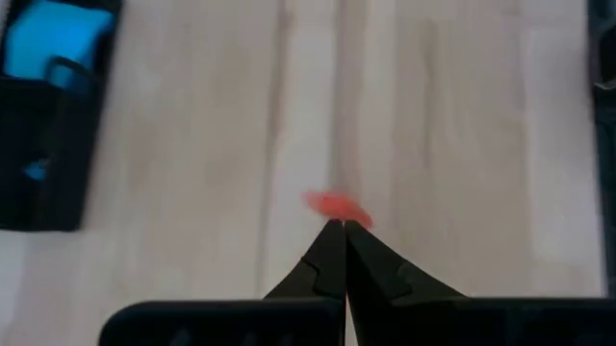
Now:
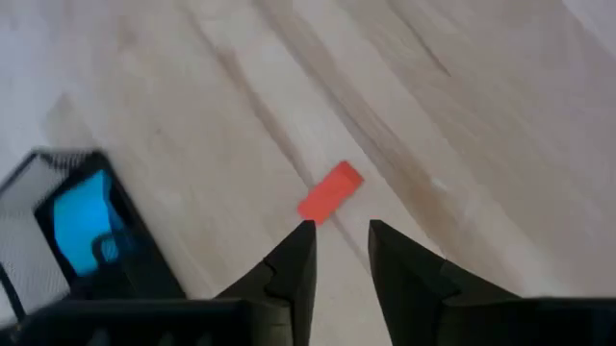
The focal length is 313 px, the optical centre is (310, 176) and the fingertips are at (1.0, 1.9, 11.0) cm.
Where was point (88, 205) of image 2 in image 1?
[72, 28]
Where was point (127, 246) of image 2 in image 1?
[80, 87]
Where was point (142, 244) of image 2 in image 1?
[94, 95]
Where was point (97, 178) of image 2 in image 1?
[100, 14]
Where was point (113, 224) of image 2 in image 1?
[82, 60]
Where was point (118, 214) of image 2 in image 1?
[93, 57]
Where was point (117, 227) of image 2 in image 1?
[85, 65]
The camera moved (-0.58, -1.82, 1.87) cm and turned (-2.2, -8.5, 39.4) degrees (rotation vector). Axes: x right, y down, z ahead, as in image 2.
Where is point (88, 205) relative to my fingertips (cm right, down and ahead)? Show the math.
In image 1: (72, 28)
Lens distortion: small
Without the rotation = (72, 28) rotated by (2.2, 8.5, -39.4) degrees = (96, 184)
Disparity in y = 184 − 205 = -21 px
Pixels from centre = 184 − 176 = 8 px
Depth = (focal length × move down − pixels from centre × move ahead) ÷ disparity = (313 × (-1.82) − 8 × 1.87) ÷ (-21) = (-569.66 − 14.96) ÷ (-21) = -584.62 ÷ (-21) = 27.8 cm
Right of the camera ≈ -20.0 cm
Down from the camera ≈ 2.6 cm
From the fingertips = (right, down, depth) − fingertips = (-20.0, 2.6, 27.8) − (1.0, 1.9, 11.0) = (-21.0, 0.7, 16.8) cm
Between the fingers? no
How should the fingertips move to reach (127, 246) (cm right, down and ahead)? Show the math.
In image 1: (80, 87)
Lens distortion: small
Without the rotation = (80, 87) rotated by (2.2, 8.5, -39.4) degrees = (135, 221)
Disparity in y = 221 − 246 = -25 px
Pixels from centre = 221 − 176 = 45 px
Depth = (focal length × move down − pixels from centre × move ahead) ÷ disparity = (313 × (-1.82) − 45 × 1.87) ÷ (-25) = (-569.66 − 84.15) ÷ (-25) = -653.81 ÷ (-25) = 26.2 cm
Right of the camera ≈ -15.5 cm
Down from the camera ≈ 6.0 cm
From the fingertips = (right, down, depth) − fingertips = (-15.5, 6.0, 26.2) − (1.0, 1.9, 11.0) = (-16.5, 4.1, 15.2) cm
Between the fingers? no
